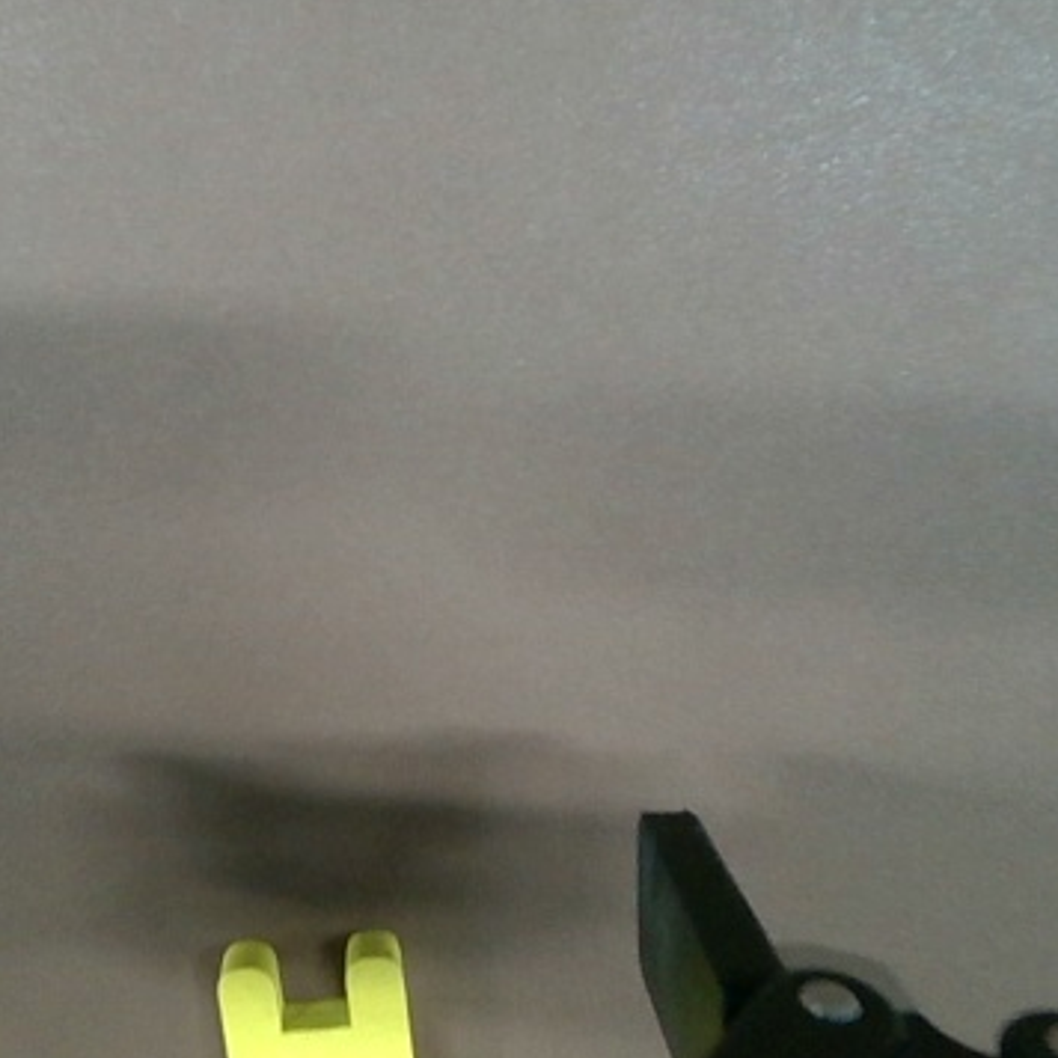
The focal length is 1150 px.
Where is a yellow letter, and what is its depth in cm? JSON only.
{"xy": [283, 1044], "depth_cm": 18.0}
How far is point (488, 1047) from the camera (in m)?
0.188
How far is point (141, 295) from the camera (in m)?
0.173
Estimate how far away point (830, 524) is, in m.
0.174
